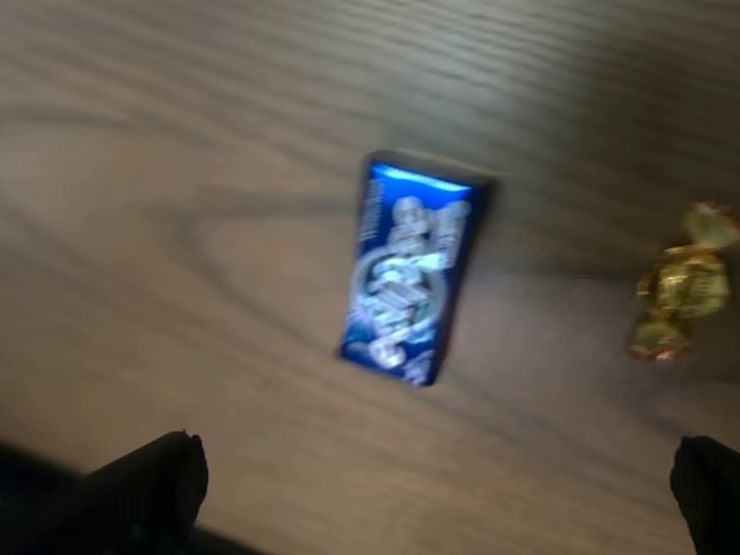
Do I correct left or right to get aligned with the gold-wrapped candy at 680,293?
right

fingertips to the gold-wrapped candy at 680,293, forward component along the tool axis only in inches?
2.5

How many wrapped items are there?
Two

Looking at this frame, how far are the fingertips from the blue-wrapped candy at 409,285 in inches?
3.2

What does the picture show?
A blue-wrapped item and a gold twist-wrapped candy lie on a wood-grain surface, with dark gripper fingers at the lower edges.

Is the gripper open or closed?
The gripper is open.

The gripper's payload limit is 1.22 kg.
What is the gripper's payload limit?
The gripper's payload limit is 1.22 kg.

